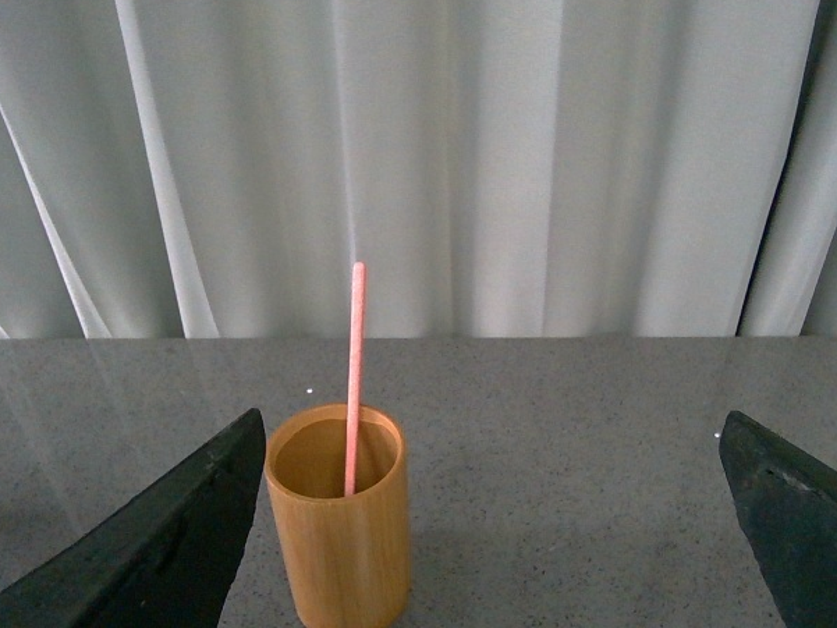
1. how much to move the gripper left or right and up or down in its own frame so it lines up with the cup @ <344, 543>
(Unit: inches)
Left: 2.3 inches / down: 7.7 inches
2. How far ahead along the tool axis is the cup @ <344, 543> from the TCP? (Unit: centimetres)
11.8 centimetres
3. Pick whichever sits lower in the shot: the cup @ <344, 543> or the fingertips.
The cup @ <344, 543>
